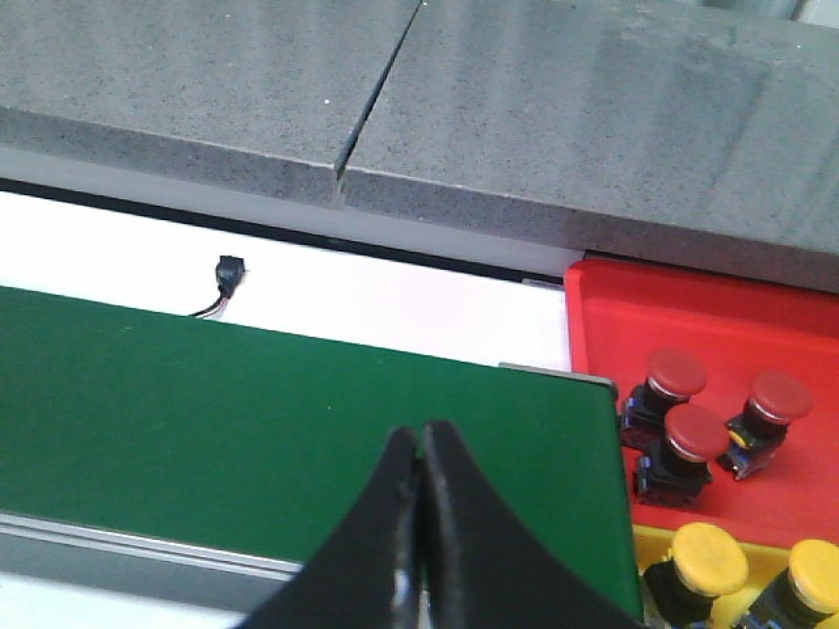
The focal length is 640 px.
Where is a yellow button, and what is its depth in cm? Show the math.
Pixel: (712, 566)
Opposite edges: (676, 567), (741, 550)
Apparent span = √((741 − 676)² + (567 − 550)²) = 67 px
Real span ≈ 3.6 cm
Distance from the camera = focal length × real span / apparent span = 640 × 3.6 / 67 = 34.4 cm
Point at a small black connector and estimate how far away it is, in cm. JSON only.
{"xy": [231, 267], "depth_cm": 53.2}
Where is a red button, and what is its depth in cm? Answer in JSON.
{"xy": [779, 393], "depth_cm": 40.4}
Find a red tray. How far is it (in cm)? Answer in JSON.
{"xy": [631, 308], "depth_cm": 55.8}
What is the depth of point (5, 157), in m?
0.570
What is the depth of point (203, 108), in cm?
55.9
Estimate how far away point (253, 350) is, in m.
0.398
